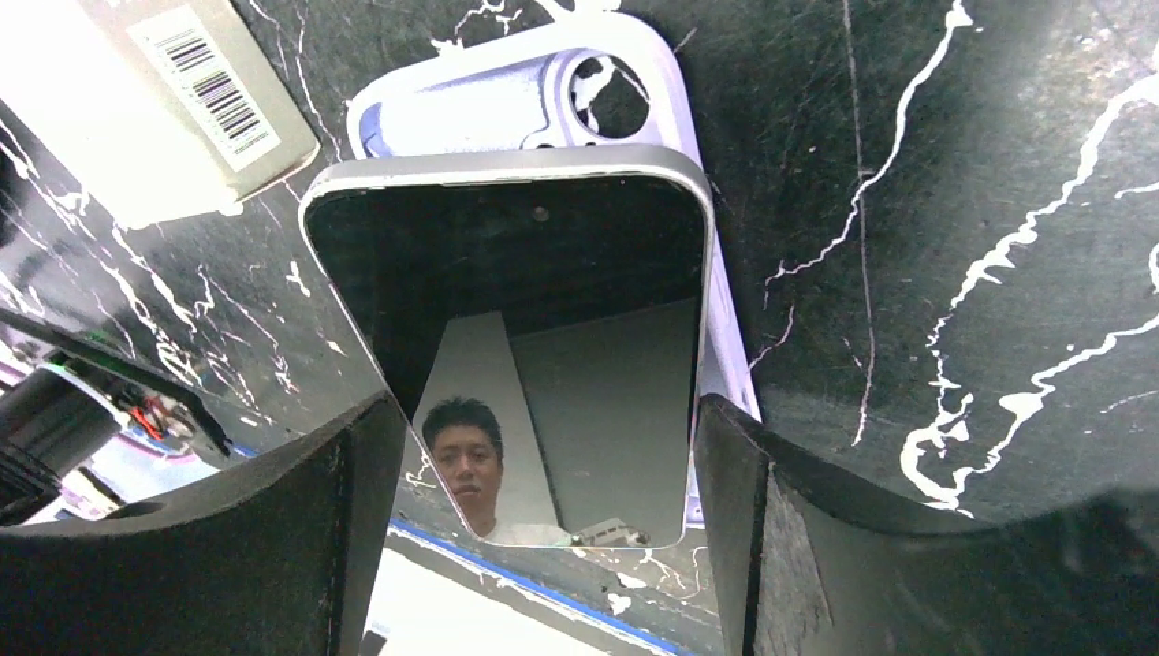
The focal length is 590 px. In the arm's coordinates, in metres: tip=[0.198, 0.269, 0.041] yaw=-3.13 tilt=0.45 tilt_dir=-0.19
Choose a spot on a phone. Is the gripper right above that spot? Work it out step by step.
Phone: at (517, 260)
Where the gripper would land: (549, 404)
Gap right in the image ≈ 0.002 m
Gap up in the image ≈ 0.054 m
Image right, in the arm's axes = (cos(yaw), sin(yaw)) = (cos(-3.13), sin(-3.13)) = (-1.000, -0.012)
Image up, in the arm's axes = (-sin(yaw), cos(yaw)) = (0.012, -1.000)
Move = gap right × image right + gap up × image up = 0.002 × (-1.000, -0.012) + 0.054 × (0.012, -1.000) = (-0.001, -0.054) m
Target = tip + move = (0.198, 0.269) + (-0.001, -0.054) = (0.197, 0.215) m
Distance to move = √((-0.001)² + (-0.054)²) = 0.054 m
Lined up (within 0.02 m)? 0.054 ≥ 0.02, so no
